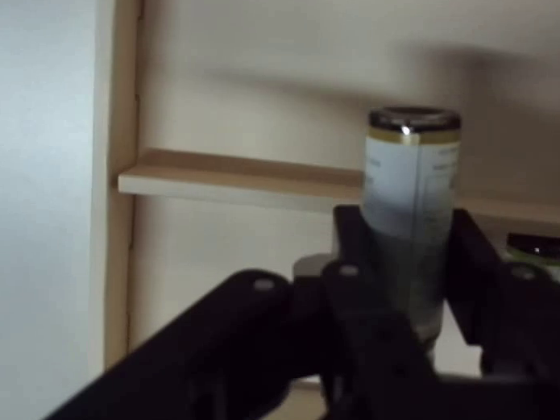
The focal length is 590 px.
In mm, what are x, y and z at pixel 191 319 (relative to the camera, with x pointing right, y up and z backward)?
(-16, -20, -109)

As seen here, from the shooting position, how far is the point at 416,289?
0.15 m

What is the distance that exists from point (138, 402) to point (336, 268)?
54mm

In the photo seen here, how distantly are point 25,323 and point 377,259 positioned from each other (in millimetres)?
166

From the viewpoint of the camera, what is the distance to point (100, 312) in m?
0.22

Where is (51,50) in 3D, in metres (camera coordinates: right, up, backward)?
(-0.084, 0.059, -0.217)

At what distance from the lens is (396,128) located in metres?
0.14

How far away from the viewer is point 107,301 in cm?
21.9

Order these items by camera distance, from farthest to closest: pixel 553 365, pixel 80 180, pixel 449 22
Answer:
pixel 80 180 > pixel 449 22 > pixel 553 365

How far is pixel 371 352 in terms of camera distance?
9.4 centimetres

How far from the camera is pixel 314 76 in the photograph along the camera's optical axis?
215 mm

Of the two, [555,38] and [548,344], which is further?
[555,38]

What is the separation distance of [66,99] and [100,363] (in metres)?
0.10

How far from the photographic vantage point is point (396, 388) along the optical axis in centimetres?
8.5

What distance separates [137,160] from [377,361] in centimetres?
15.7

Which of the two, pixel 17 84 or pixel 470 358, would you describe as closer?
pixel 17 84

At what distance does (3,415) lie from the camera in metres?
0.26

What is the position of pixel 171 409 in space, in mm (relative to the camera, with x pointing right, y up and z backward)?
(-16, -29, -89)

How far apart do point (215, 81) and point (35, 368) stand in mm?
144

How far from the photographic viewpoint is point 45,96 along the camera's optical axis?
22.2 centimetres

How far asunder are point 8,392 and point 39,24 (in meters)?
0.15

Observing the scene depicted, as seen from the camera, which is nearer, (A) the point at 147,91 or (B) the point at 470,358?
(A) the point at 147,91

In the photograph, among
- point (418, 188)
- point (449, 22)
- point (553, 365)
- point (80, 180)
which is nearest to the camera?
point (553, 365)
